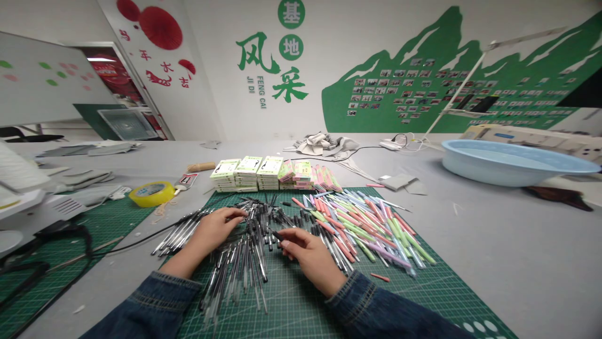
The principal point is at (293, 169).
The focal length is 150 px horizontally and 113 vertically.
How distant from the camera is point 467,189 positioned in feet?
1.937

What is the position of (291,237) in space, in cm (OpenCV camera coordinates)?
(-0.4, 19.4, 31.3)

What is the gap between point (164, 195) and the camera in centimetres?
51.1

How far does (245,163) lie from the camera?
1.831 feet

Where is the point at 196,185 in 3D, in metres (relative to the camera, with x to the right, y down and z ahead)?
(-0.404, 0.091, 0.609)

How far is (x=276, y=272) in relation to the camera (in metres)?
0.299

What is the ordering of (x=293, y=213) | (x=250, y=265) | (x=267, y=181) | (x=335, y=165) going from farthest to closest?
(x=335, y=165), (x=267, y=181), (x=293, y=213), (x=250, y=265)

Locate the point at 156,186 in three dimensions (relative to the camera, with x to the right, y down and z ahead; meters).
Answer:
(-0.533, 0.090, 0.564)

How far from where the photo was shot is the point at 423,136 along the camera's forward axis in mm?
1135

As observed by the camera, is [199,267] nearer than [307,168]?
Yes

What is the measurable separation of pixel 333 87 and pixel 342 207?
114.81 inches

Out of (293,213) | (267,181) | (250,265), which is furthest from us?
(267,181)

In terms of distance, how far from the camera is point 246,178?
0.512 metres

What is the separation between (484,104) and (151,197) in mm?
1694

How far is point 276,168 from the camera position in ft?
1.773

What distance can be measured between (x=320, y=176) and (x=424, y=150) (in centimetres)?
90.4

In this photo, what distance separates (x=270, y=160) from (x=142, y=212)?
1.581 feet

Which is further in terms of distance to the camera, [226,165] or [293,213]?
[226,165]

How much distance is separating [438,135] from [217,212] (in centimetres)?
168.0

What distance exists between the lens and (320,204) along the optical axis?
47.5cm

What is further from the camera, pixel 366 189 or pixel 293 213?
pixel 366 189

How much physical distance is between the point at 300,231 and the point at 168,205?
495 mm

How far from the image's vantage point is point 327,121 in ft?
10.094
